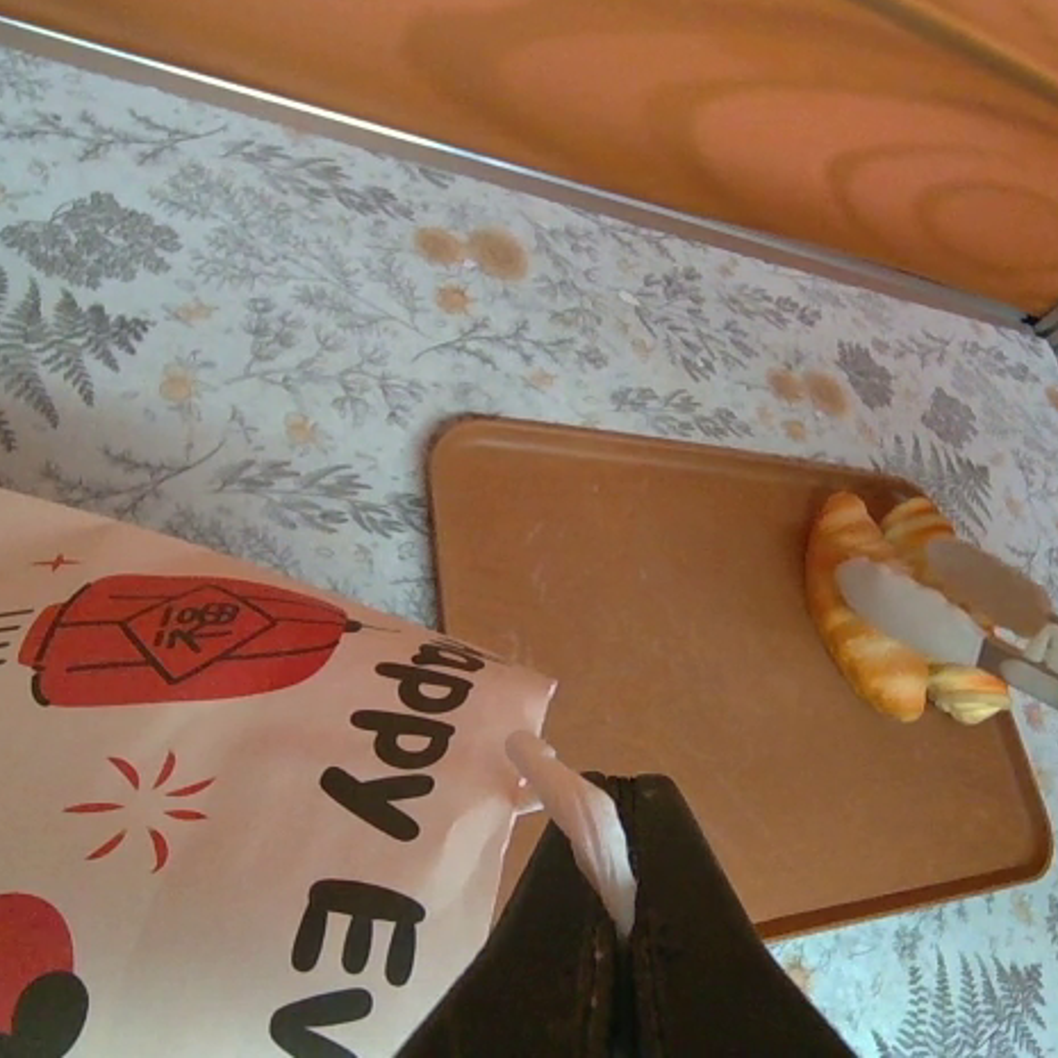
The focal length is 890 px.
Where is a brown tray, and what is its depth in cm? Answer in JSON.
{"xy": [624, 563], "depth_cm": 48.2}
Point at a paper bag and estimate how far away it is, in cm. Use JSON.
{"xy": [285, 831], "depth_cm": 15.0}
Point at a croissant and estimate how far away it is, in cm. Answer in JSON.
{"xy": [886, 672], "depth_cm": 50.9}
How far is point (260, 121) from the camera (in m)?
0.500
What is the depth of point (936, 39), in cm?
59.8
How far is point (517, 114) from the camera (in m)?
0.588
